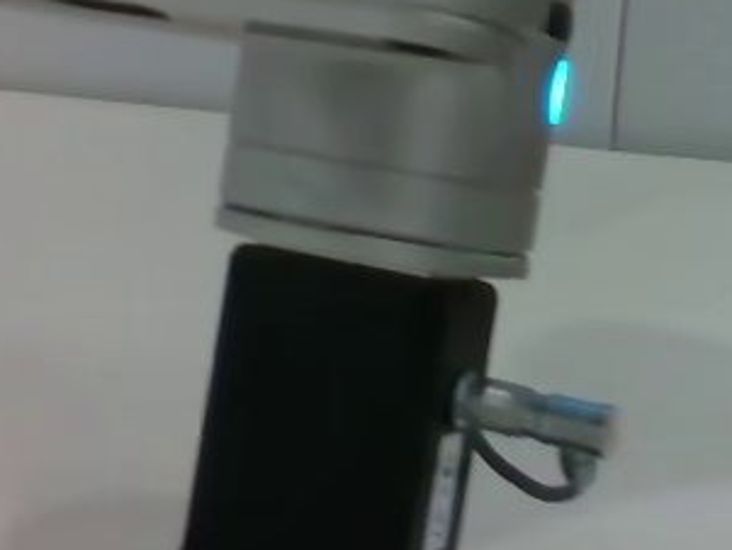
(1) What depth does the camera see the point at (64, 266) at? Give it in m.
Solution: 0.635
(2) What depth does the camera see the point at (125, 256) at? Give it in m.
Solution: 0.645
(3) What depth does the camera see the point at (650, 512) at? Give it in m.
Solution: 0.473
